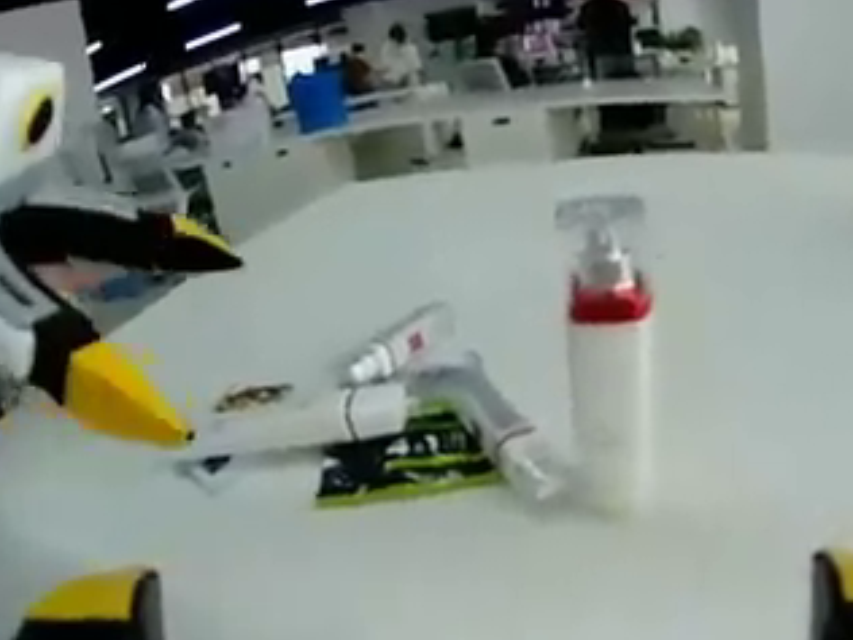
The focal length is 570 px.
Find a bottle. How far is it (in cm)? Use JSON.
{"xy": [611, 360], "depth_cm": 25.0}
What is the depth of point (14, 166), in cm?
16.8
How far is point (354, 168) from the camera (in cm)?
309.2
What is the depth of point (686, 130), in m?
3.343
